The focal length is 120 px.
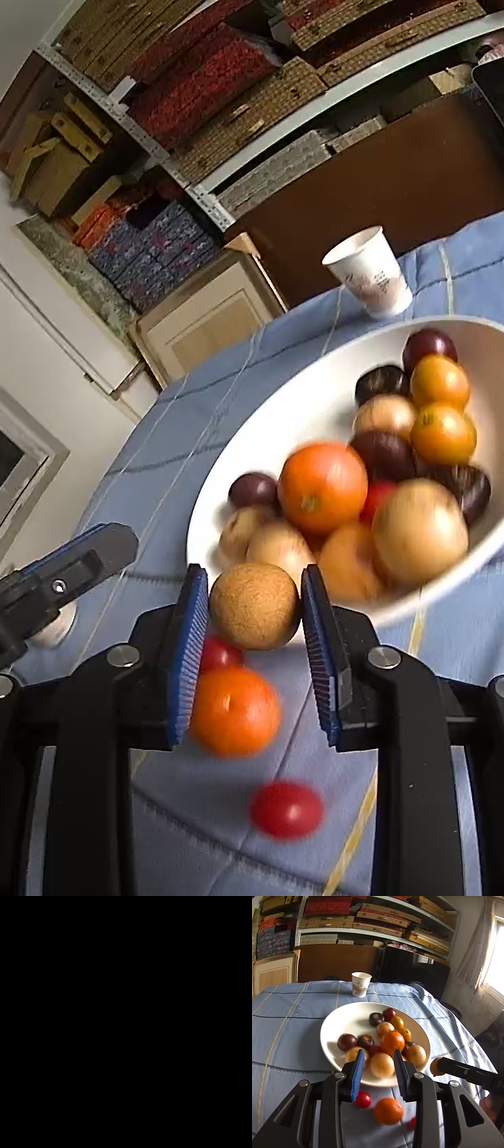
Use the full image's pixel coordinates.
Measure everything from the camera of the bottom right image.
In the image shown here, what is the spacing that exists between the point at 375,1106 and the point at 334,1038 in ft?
0.551

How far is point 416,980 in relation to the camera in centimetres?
131.1

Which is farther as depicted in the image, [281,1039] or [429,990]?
[429,990]

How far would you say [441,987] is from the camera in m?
1.448

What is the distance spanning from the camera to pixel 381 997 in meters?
0.492

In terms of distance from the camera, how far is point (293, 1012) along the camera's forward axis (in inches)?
11.95

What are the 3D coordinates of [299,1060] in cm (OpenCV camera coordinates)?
(-16.4, 8.0, 19.9)

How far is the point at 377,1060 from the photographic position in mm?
192

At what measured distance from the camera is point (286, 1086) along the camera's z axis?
14.8 cm

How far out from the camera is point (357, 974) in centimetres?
43.5

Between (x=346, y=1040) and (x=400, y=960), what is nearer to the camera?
(x=346, y=1040)

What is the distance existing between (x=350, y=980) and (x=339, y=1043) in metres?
1.116

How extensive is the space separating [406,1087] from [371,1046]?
170 mm

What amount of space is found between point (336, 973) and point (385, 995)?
0.851 metres

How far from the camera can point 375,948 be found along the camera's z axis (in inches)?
42.35

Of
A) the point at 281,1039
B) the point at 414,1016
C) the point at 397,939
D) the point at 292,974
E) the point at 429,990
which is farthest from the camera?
the point at 429,990

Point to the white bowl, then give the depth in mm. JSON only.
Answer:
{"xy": [341, 1020], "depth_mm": 297}

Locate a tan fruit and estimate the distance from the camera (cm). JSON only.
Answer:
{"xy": [382, 1064], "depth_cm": 18.8}

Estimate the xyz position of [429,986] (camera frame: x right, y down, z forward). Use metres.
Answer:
(0.672, -0.469, 1.398)
